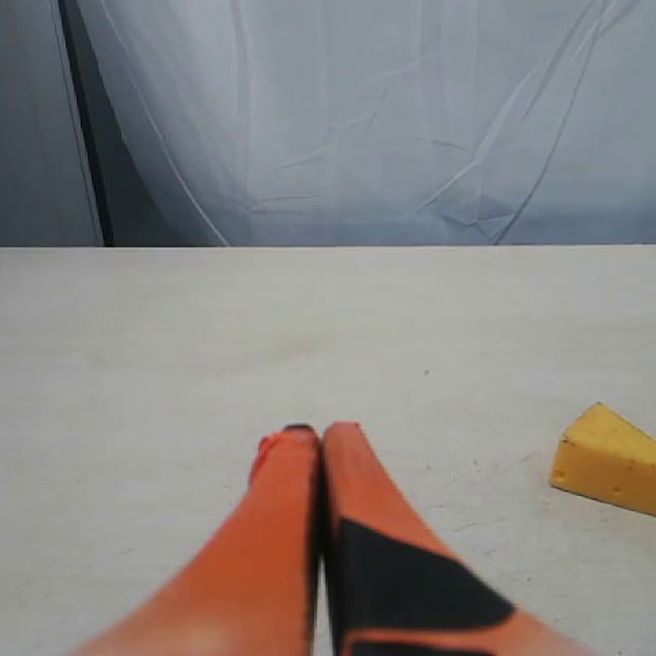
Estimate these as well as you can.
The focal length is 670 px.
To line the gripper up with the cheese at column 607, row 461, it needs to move 155 millimeters right.
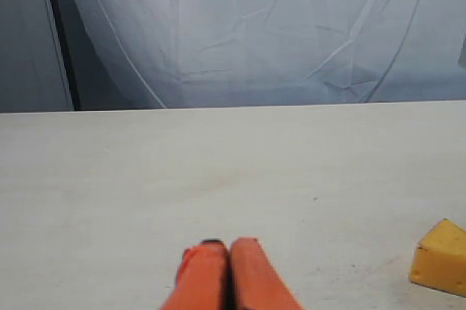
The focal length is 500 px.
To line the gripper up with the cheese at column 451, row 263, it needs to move 160 millimeters right.
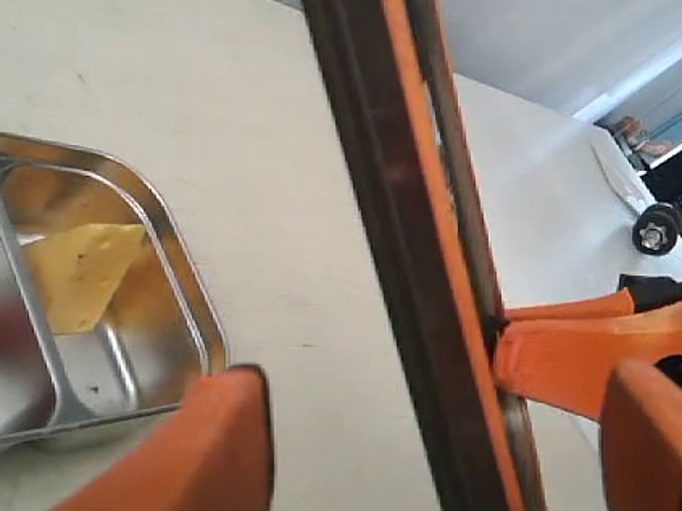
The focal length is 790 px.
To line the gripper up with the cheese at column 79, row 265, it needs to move 176 millimeters left.
